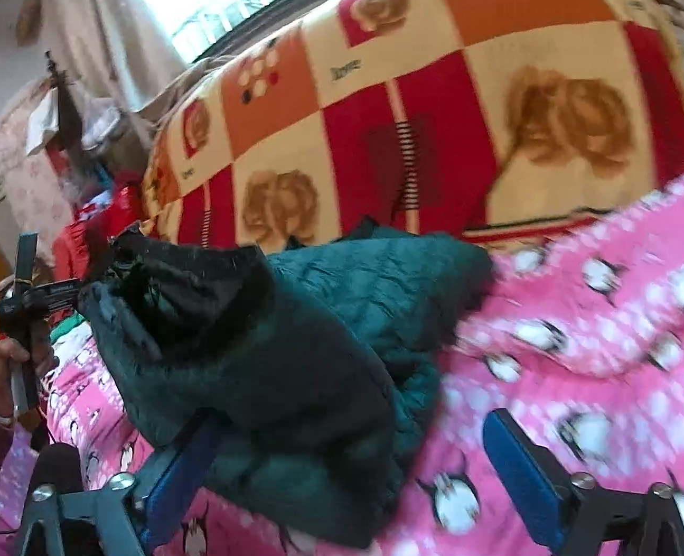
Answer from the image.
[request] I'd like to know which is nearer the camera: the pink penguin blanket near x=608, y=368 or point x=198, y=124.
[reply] pink penguin blanket near x=608, y=368
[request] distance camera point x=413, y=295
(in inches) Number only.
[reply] 11.9
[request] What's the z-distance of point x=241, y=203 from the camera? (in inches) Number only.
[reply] 25.7
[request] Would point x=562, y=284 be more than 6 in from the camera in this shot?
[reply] Yes
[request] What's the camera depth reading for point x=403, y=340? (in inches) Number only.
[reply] 10.9
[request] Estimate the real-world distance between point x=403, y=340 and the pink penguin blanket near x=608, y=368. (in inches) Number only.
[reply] 7.6
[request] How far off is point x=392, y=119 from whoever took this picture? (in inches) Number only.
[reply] 17.6
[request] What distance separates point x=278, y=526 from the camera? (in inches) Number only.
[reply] 7.6
